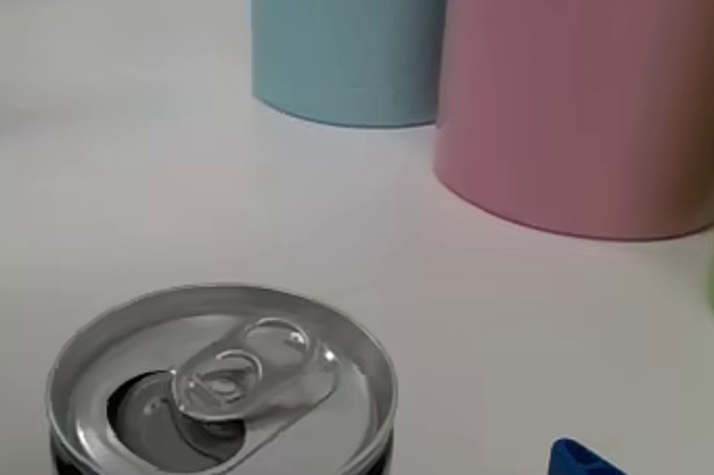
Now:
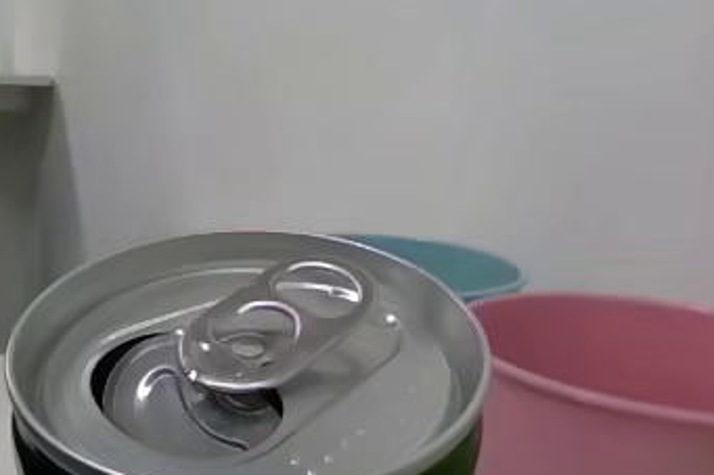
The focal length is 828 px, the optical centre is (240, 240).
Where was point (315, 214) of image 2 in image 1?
out of view
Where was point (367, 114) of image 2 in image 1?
out of view
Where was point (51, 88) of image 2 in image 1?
out of view
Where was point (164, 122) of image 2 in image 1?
out of view
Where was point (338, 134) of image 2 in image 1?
out of view
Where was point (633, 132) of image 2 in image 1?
out of view
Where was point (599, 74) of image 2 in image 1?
out of view
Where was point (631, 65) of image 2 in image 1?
out of view
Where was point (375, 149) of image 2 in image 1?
out of view
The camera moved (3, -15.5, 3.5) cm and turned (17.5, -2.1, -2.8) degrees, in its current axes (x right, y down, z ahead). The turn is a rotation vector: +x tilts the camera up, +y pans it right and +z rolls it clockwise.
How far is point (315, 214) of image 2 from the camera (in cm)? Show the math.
Same point in image 1: out of view, so can't triangulate
Depth ≈ 79.5 cm
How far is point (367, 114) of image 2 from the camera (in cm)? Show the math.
Same point in image 1: out of view, so can't triangulate
Depth ≈ 71.5 cm
